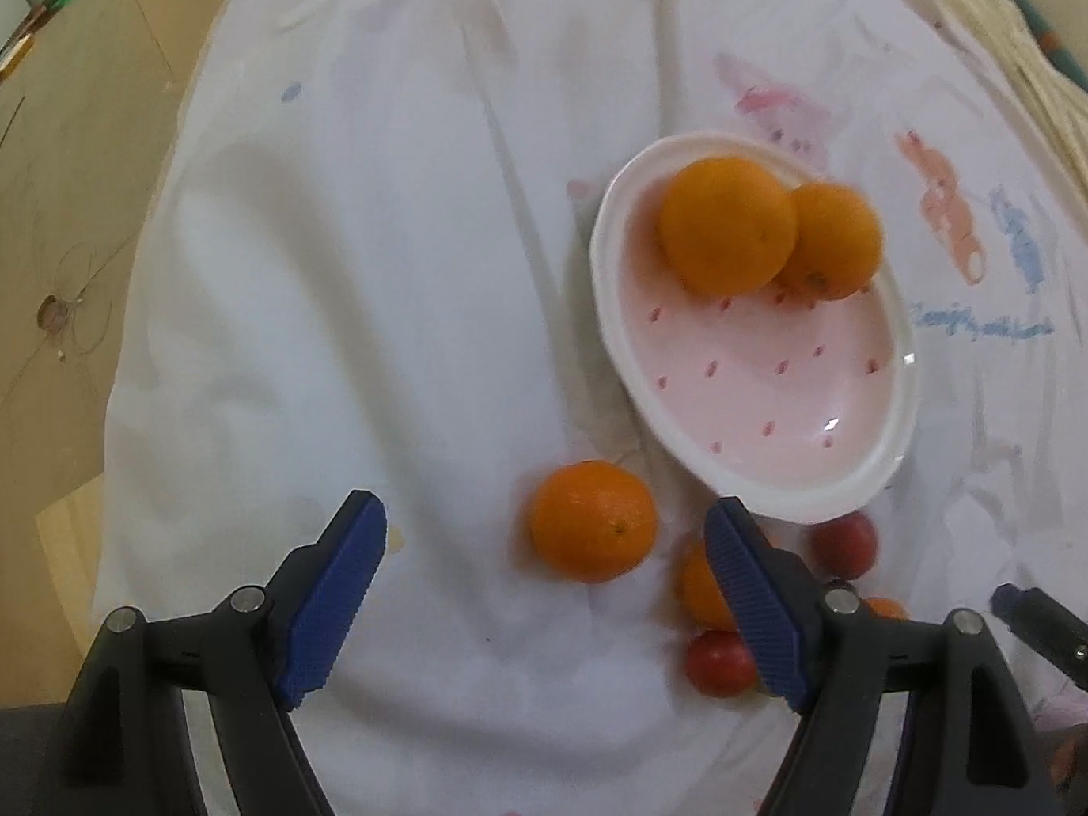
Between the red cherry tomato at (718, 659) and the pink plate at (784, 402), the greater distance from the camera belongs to the pink plate.
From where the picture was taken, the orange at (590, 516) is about 6 in away.
